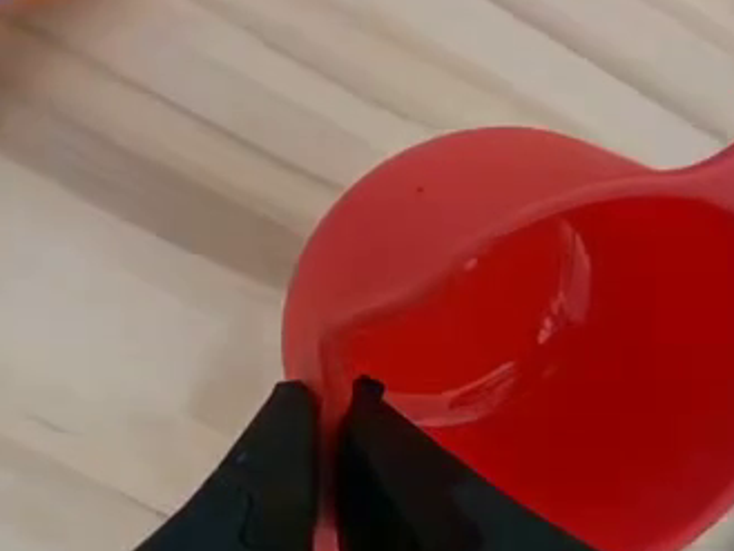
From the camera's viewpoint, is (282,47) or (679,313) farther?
(282,47)

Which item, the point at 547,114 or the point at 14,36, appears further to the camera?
the point at 547,114

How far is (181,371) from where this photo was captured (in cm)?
30.3

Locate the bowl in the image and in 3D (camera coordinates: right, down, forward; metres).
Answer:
[599,346], at (0.047, 0.015, 0.156)

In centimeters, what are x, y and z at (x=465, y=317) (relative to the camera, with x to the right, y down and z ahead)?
(2.0, 0.9, 16.1)

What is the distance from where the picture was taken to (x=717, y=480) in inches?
5.32

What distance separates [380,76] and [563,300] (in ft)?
0.52

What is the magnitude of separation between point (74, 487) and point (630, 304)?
9.98 inches

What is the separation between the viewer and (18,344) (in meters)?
0.29

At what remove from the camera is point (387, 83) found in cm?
29.4

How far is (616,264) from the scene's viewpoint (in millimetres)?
152

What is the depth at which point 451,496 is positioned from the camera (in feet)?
0.23

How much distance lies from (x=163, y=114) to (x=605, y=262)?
192 mm

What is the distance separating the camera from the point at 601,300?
0.16 m

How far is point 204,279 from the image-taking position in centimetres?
29.7

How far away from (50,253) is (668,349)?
0.771 ft

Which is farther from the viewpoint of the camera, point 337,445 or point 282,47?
point 282,47

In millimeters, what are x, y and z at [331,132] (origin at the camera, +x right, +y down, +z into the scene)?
(-15, -58, 294)
